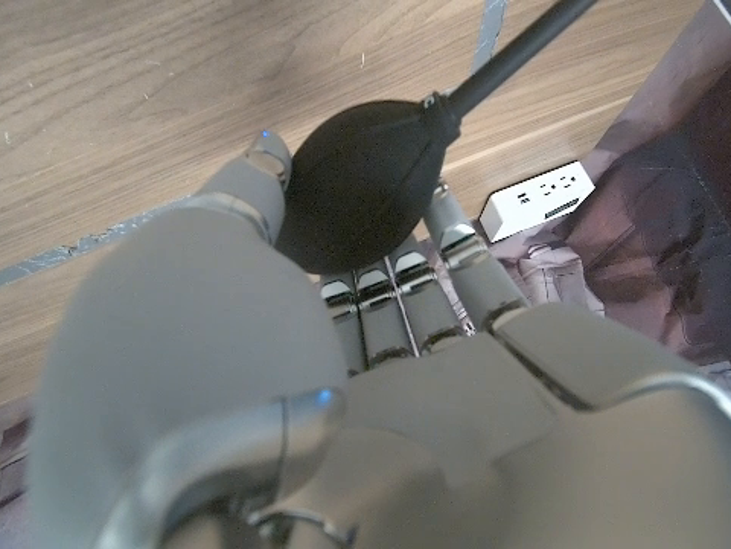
[request] What's the distance to the spot at <11, 372> from the camera position?
[reply] roughly 18.0 inches
[request] What's the distance to the spot at <664, 253> from the camera position?
[reply] roughly 20.3 inches
[request] What's the distance to the spot at <419, 64> from the camera position?
[reply] roughly 10.2 inches
[request] What's the distance to the spot at <686, 80> from the camera position?
[reply] roughly 20.6 inches
[request] What's the distance to the spot at <710, 180> from the camera position?
[reply] roughly 19.9 inches
[request] What's the distance to the spot at <3, 70> from the camera position?
[reply] roughly 6.9 inches
[request] How much distance separates the camera from the spot at <609, 87>?
[reply] roughly 14.4 inches
